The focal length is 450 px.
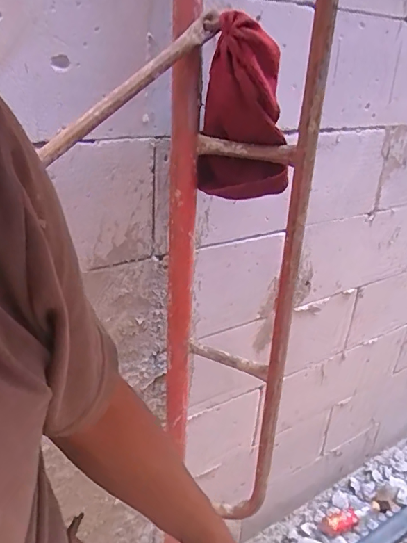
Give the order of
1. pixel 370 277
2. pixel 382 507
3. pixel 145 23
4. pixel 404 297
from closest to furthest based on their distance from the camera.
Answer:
pixel 145 23
pixel 370 277
pixel 404 297
pixel 382 507

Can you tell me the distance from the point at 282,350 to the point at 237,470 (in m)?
0.581

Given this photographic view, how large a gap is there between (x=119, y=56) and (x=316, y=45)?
0.813ft

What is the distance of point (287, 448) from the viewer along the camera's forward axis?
1251 millimetres

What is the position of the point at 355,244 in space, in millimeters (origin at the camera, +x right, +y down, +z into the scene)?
(350, -63, 1049)

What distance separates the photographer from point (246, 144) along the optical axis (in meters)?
0.611

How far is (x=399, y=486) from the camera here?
1.490 metres

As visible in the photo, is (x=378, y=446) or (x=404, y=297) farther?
(x=378, y=446)

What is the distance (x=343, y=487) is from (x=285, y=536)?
0.847ft

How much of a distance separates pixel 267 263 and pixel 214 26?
0.479 meters

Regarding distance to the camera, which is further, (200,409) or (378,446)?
(378,446)

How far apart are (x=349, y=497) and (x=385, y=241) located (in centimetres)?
85.0

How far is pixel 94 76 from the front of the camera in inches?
22.62

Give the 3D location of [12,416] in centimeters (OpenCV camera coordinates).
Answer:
(-7.8, 5.9, 18.5)

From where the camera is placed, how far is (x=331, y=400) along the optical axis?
49.53 inches

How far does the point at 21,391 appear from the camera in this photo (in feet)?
0.620

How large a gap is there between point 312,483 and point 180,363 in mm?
849

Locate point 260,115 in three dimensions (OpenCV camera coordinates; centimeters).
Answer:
(7.2, -19.8, 57.5)

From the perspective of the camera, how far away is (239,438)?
1104 mm

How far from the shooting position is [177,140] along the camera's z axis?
0.663 m

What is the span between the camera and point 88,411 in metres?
0.284

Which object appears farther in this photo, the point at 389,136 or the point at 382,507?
the point at 382,507

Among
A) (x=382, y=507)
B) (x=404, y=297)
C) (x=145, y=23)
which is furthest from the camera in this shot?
(x=382, y=507)
